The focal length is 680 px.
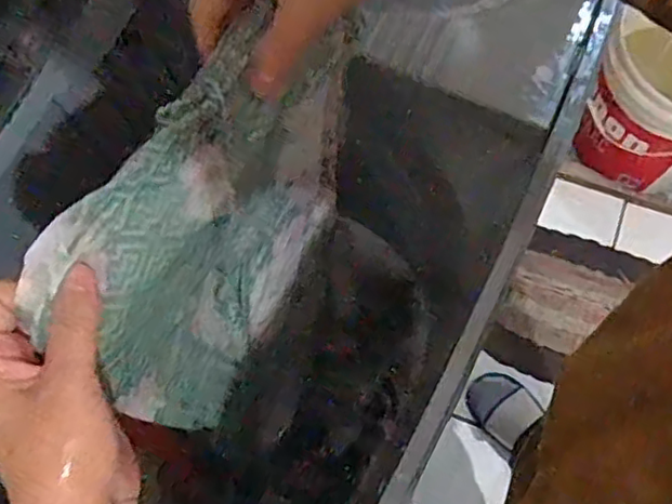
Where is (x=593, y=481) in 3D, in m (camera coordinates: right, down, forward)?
(0.106, 0.095, 0.279)

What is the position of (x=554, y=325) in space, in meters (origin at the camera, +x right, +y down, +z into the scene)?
(0.394, 0.132, 1.221)

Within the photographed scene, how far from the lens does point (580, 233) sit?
128.3 cm

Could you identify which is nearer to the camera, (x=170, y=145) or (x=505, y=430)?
(x=170, y=145)

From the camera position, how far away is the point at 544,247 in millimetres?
1272

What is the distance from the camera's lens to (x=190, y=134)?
30.9 centimetres

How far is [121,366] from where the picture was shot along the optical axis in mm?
325

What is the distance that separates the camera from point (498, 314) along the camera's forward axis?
1.229 metres

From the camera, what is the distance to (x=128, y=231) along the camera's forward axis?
30.7 cm

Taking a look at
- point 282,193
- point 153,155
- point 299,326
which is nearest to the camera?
point 153,155

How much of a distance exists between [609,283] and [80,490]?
114.4 centimetres

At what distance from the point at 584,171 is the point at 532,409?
0.490 meters

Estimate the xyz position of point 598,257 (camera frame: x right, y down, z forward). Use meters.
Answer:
(0.491, 0.011, 1.264)

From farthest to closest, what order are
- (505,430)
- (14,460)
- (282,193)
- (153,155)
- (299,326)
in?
1. (505,430)
2. (299,326)
3. (282,193)
4. (153,155)
5. (14,460)

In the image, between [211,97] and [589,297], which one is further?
[589,297]

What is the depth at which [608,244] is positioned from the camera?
127.7 centimetres

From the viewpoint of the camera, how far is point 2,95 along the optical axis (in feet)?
1.336

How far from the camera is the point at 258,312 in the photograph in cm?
50.4

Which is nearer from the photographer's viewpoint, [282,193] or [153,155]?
[153,155]

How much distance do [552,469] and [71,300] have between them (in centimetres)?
21.5

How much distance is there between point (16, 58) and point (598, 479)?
1.270 feet

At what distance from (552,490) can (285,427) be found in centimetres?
31.8

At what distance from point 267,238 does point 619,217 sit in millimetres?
990
